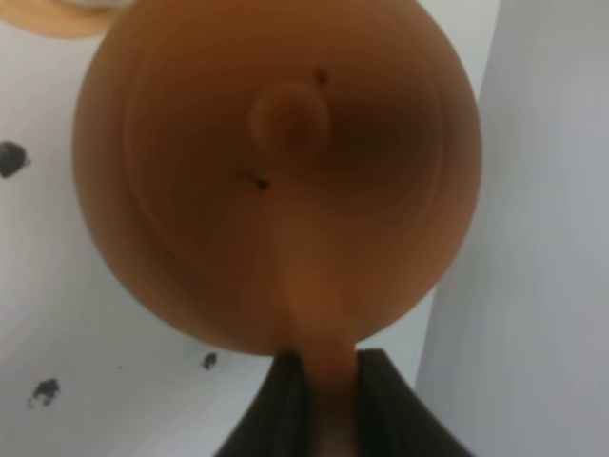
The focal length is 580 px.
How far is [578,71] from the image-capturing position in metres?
0.36

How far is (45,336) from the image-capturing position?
7.51 inches

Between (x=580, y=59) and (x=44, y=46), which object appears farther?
(x=580, y=59)

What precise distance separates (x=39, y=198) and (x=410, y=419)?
0.456 feet

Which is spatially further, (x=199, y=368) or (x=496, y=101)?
(x=496, y=101)

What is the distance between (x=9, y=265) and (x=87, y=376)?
52mm

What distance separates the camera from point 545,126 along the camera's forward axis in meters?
0.37

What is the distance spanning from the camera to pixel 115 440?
0.739 ft

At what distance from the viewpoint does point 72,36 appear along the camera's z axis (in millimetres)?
172

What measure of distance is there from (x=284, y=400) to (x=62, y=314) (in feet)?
0.41

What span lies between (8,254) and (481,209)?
12.46 inches

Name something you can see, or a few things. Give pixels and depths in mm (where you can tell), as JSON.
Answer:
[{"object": "white table", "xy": [57, 315], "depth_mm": 192}, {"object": "brown teapot", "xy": [277, 171]}, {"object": "orange saucer", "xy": [48, 14], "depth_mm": 165}]

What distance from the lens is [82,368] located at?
204mm

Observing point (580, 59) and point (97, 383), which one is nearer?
point (97, 383)

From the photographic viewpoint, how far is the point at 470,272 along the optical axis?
0.42 metres

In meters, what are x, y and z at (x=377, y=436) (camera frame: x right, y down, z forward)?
(0.011, 0.032, 0.091)

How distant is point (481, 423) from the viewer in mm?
429

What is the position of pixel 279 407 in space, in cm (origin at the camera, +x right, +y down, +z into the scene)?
(-0.4, 2.8, 9.3)
